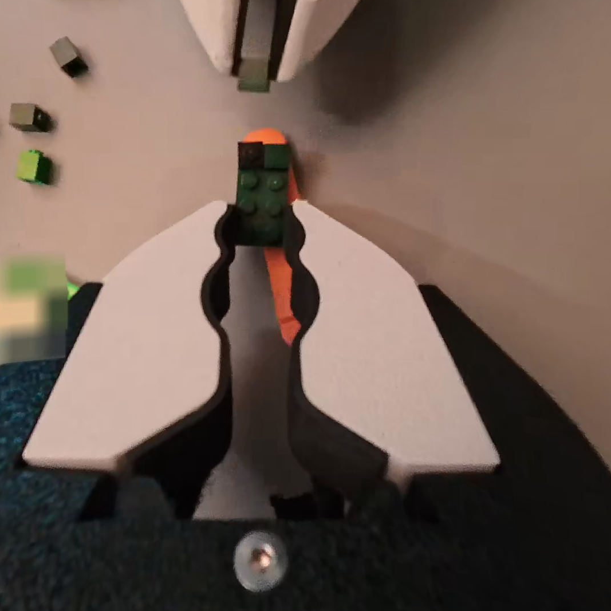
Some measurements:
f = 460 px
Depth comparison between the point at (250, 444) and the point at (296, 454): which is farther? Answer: the point at (250, 444)
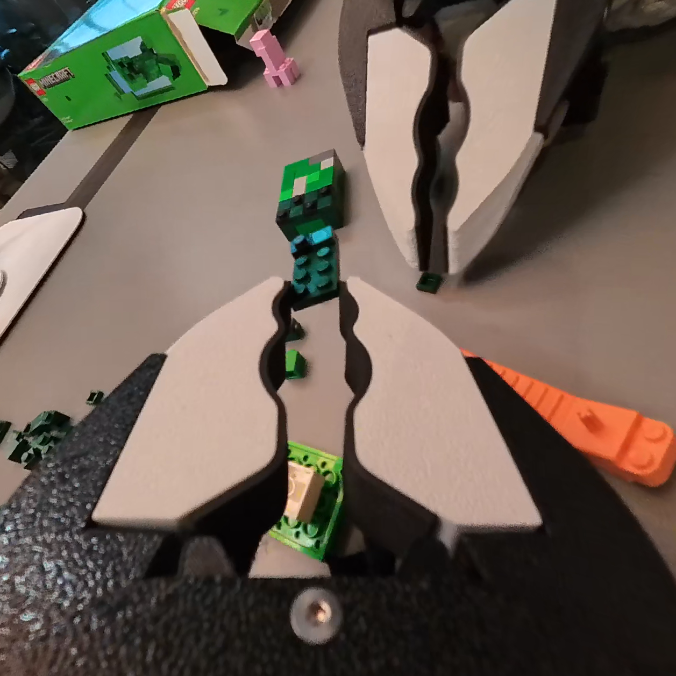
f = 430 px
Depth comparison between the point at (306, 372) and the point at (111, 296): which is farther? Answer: the point at (111, 296)
